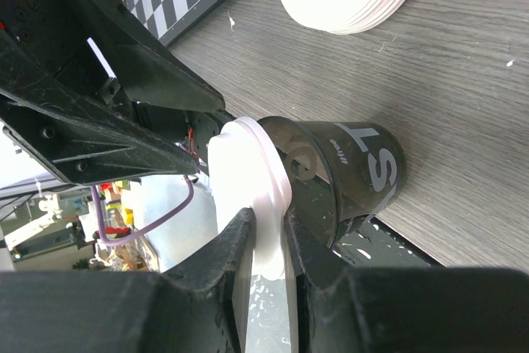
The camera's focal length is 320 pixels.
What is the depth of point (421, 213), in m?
0.22
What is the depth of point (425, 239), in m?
0.22
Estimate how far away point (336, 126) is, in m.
0.19
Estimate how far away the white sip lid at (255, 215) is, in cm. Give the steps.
Actual span: about 7.9 cm
Endpoints: (238, 118), (266, 278)
Span in pixels = sqrt((266 - 238)^2 + (278 - 118)^2) = 162 px
Distance from the camera = focal length * actual span / span in pixels = 320 * 7.9 / 162 = 15.6 cm
